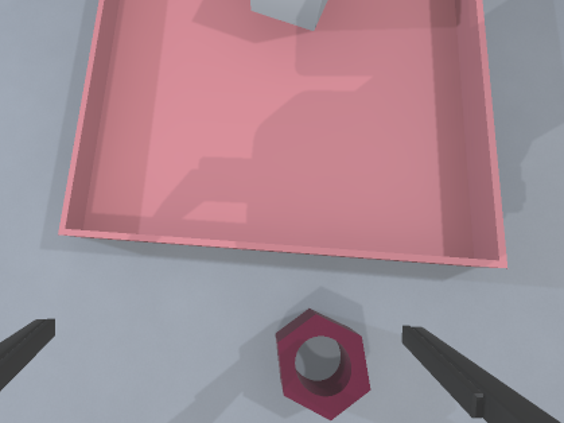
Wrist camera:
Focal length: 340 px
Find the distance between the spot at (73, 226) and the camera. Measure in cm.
Roughly 14.1 cm
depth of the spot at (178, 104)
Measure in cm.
Roughly 16.2 cm
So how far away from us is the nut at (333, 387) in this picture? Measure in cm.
Roughly 14.5 cm
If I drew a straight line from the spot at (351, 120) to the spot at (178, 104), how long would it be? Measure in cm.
Roughly 8.5 cm
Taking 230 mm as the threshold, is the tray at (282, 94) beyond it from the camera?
No
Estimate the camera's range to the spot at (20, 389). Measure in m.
Roughly 0.142 m
